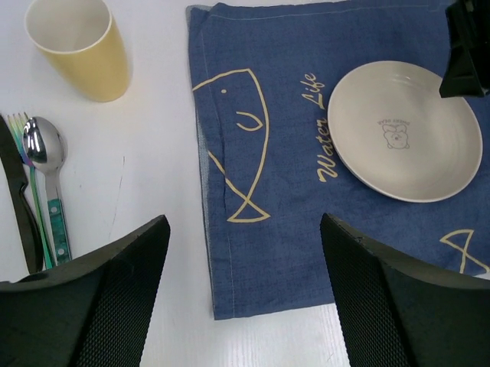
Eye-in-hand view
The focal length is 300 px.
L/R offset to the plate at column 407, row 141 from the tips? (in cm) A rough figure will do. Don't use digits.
right twenty-one centimetres
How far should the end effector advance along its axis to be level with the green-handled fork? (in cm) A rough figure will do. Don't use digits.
twenty centimetres
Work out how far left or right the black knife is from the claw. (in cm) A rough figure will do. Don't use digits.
left twenty-six centimetres
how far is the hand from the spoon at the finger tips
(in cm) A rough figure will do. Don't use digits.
twenty-nine centimetres
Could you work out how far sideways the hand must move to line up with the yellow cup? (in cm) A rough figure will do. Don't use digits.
left nineteen centimetres
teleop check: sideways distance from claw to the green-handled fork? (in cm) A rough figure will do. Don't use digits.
left twenty-seven centimetres
